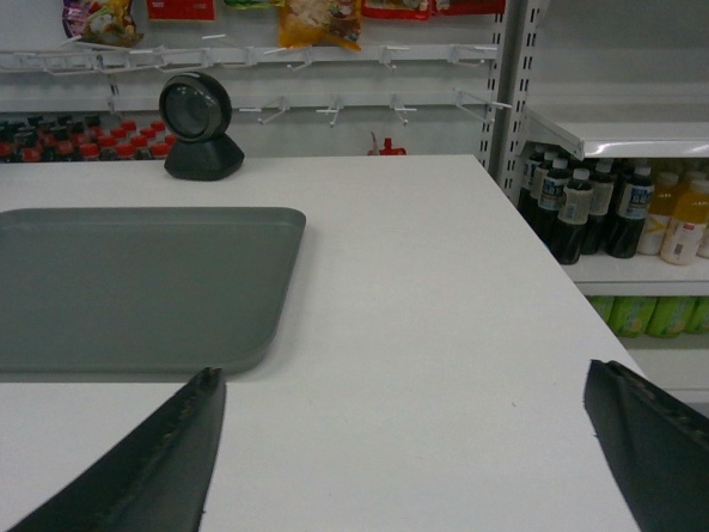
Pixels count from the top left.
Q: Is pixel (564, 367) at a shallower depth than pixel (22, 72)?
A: Yep
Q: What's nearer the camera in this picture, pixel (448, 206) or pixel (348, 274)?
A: Pixel (348, 274)
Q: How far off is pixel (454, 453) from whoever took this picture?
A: 26.9 cm
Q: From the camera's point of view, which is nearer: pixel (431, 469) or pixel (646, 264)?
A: Pixel (431, 469)
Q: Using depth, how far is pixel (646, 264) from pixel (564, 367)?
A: 90.6 cm
